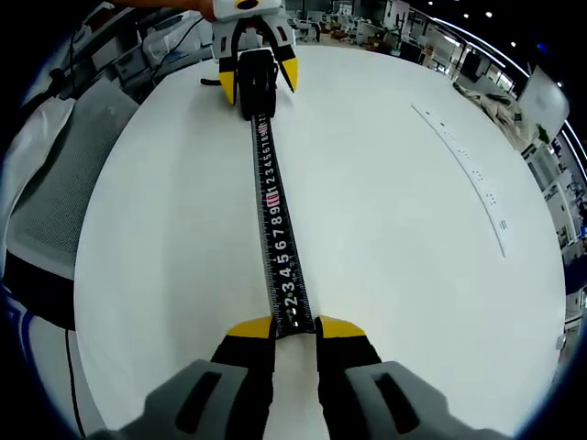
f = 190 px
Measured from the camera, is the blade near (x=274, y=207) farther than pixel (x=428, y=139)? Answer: No
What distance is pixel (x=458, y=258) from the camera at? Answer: 0.145 metres
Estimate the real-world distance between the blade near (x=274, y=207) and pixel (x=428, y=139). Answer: 0.252 metres
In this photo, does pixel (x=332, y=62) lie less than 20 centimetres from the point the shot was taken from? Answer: No
